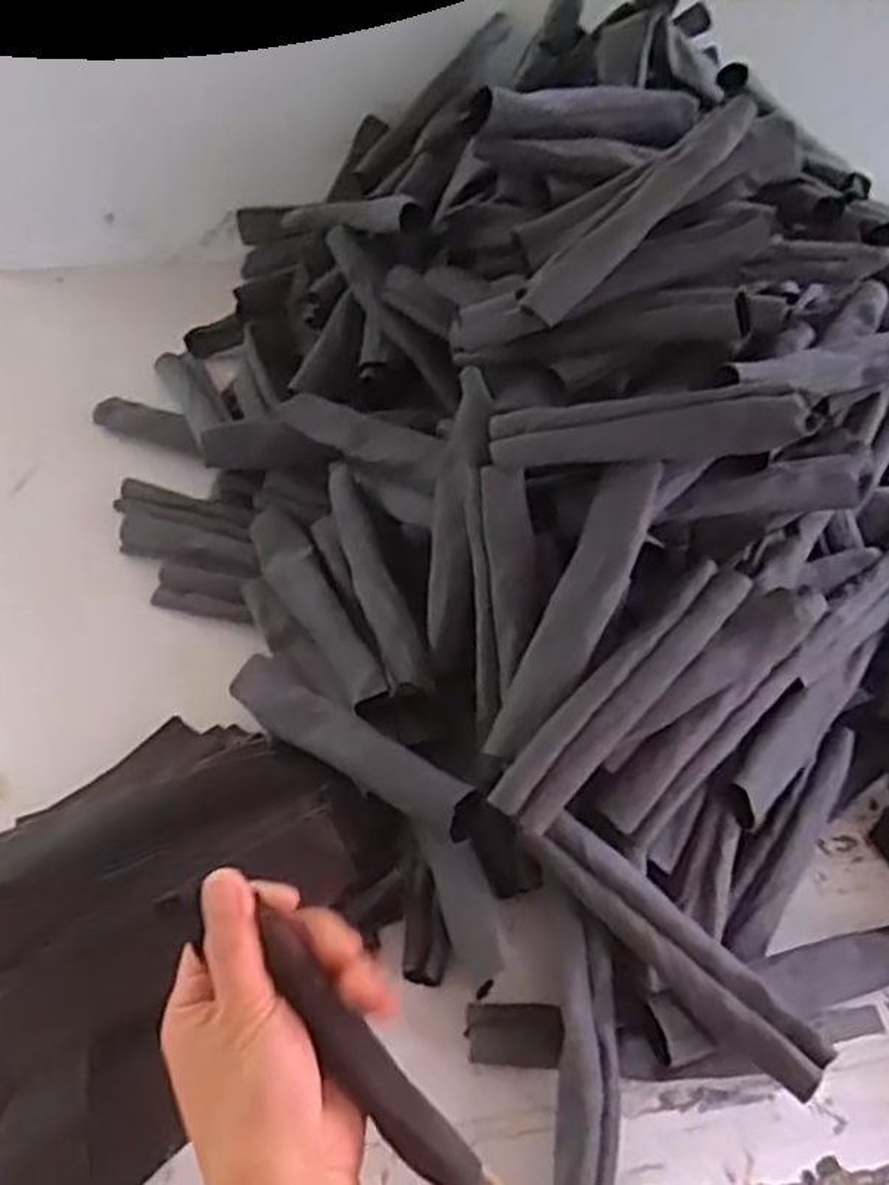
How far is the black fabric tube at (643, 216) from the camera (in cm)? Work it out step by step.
Edges: (747, 99), (532, 316)
Real size ≈ 18.1 cm
Size in the image = sqrt((747 - 532)^2 + (316 - 99)^2) = 305 px
Focal length ≈ 900 px
Depth = focal length * real size / size in the image = 900 * 18.1 / 305 = 53.4 cm
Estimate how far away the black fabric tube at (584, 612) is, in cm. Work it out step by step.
Edges: (644, 461), (510, 762)
Real size ≈ 18.7 cm
Size in the image = sqrt((644 - 510)^2 + (762 - 461)^2) = 329 px
Depth = focal length * real size / size in the image = 900 * 18.7 / 329 = 51.2 cm
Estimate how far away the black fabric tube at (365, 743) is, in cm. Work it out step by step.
Edges: (237, 673), (454, 815)
Real size ≈ 15.5 cm
Size in the image = sqrt((454 - 237)^2 + (815 - 673)^2) = 259 px
Depth = focal length * real size / size in the image = 900 * 15.5 / 259 = 53.9 cm
